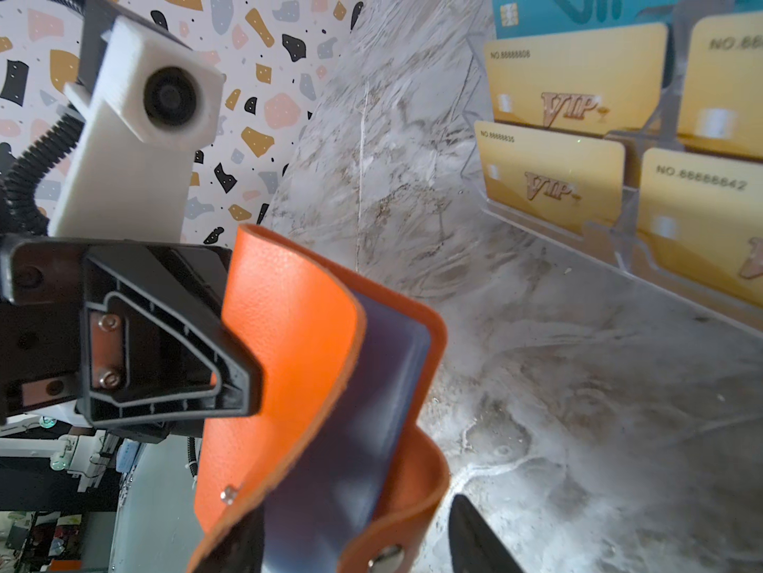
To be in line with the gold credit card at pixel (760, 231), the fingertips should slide 12.3 centimeters right.
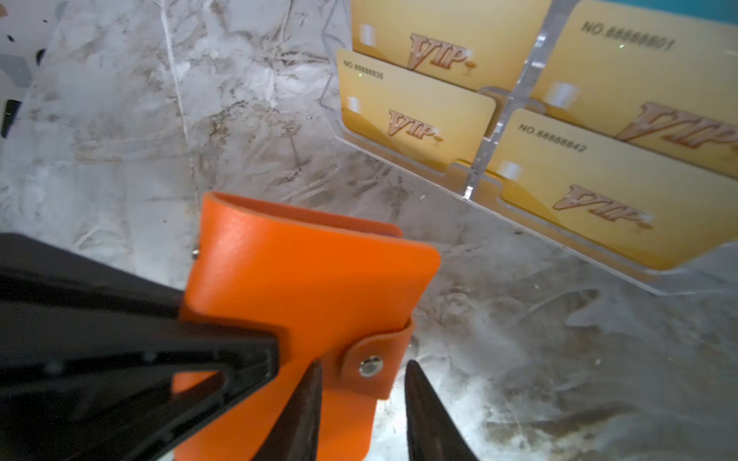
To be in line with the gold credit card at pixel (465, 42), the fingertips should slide 4.4 centimeters right.
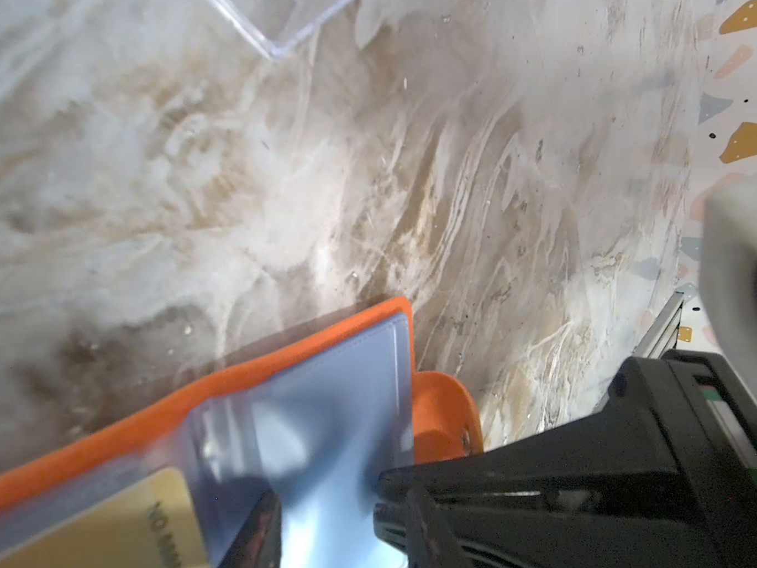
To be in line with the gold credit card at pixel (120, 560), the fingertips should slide 3.9 centimeters left.
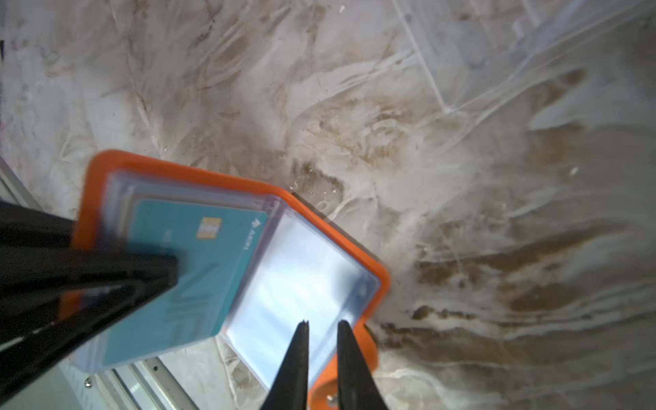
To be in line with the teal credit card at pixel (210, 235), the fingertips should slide 5.1 centimeters left.
